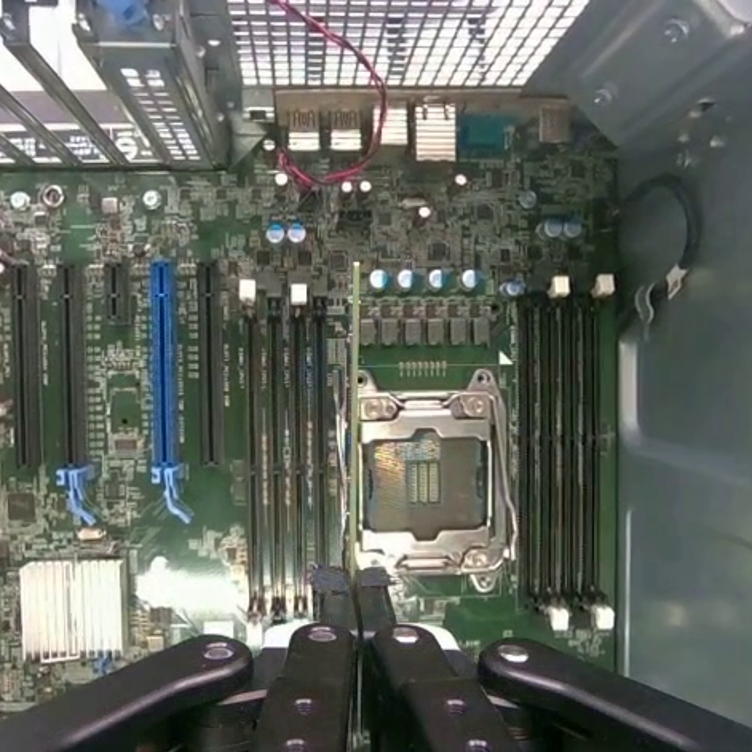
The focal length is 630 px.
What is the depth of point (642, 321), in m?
0.273
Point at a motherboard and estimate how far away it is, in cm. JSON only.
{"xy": [200, 390], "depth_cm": 27.7}
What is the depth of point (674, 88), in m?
0.197
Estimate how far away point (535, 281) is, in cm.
27.4
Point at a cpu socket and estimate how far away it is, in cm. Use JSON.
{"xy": [433, 514], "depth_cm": 28.7}
